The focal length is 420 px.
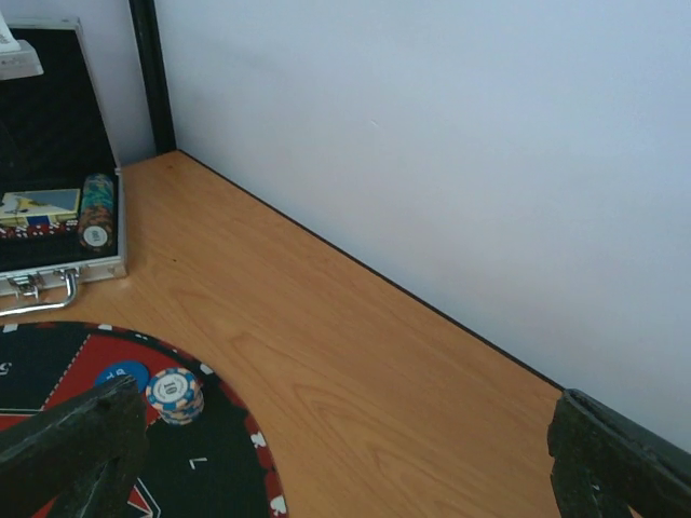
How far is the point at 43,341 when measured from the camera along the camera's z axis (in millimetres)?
434

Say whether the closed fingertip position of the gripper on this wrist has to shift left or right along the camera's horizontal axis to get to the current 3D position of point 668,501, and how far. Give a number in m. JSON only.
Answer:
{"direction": "right", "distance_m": 0.045}

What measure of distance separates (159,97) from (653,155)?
0.740 metres

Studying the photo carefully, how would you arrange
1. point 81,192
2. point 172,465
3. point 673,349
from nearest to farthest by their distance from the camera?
point 172,465
point 673,349
point 81,192

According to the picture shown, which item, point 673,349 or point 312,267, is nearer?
point 673,349

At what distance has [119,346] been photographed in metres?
0.440

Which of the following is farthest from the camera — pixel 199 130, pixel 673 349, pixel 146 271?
pixel 199 130

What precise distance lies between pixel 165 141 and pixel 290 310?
0.488 meters

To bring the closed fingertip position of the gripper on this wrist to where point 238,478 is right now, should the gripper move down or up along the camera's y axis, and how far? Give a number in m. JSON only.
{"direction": "down", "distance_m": 0.155}

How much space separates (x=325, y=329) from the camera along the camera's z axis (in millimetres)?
493

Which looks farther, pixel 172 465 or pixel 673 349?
pixel 673 349

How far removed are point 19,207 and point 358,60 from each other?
0.478 m

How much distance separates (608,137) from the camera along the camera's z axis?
343 mm

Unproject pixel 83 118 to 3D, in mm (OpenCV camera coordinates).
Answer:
(-358, -190, 572)

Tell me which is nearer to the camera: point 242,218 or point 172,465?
point 172,465

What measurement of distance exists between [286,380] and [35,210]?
0.414 meters

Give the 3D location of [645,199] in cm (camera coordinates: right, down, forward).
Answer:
(24.8, -4.8, 34.5)

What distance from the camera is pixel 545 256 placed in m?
0.424

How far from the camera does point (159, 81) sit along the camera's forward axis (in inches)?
28.86

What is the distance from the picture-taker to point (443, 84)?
1.360 feet

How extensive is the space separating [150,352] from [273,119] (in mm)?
350

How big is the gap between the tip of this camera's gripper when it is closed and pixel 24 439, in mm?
60

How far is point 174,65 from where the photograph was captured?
698mm

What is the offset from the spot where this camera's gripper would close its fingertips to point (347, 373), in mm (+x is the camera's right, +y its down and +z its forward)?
(1, 92, 355)

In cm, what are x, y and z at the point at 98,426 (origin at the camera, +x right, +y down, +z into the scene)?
(-4.6, 3.2, 7.8)

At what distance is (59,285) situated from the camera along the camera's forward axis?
0.492 metres

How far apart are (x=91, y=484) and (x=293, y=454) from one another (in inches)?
12.79
